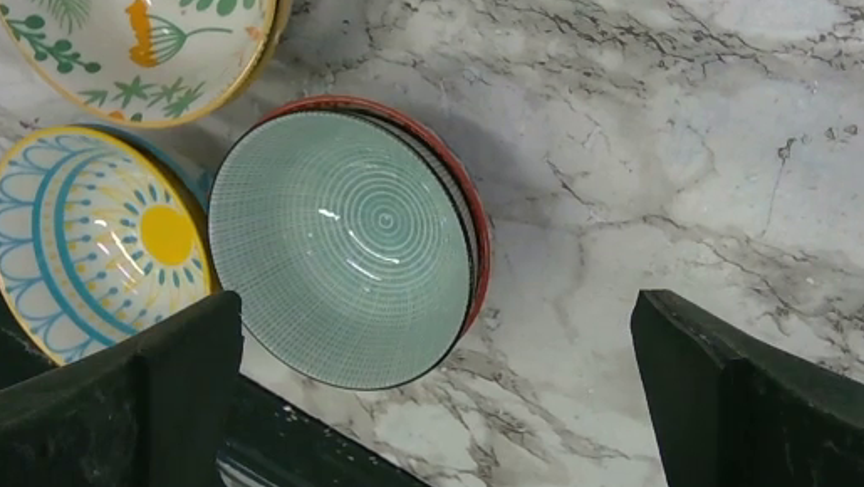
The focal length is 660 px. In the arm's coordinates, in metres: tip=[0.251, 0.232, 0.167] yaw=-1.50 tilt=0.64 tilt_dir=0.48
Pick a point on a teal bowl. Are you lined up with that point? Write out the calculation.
Teal bowl: pixel (339, 240)
Where the gripper would land, going straight down: (544, 158)
Gap right in the image: about -0.088 m
Gap up in the image: about -0.038 m
Image right, in the arm's axes = (cos(yaw), sin(yaw)) = (cos(-1.50), sin(-1.50)) = (0.071, -0.997)
Image up, in the arm's axes = (-sin(yaw), cos(yaw)) = (0.997, 0.071)
Move = gap right * image right + gap up * image up = -0.088 * (0.071, -0.997) + (-0.038) * (0.997, 0.071) = (-0.044, 0.085) m
Goal = tip + move = (0.251, 0.232) + (-0.044, 0.085) = (0.207, 0.317) m
Length of the move = sqrt((-0.044)^2 + 0.085^2) = 0.096 m
Lined up (within 0.02 m)? 0.096 >= 0.02, so no
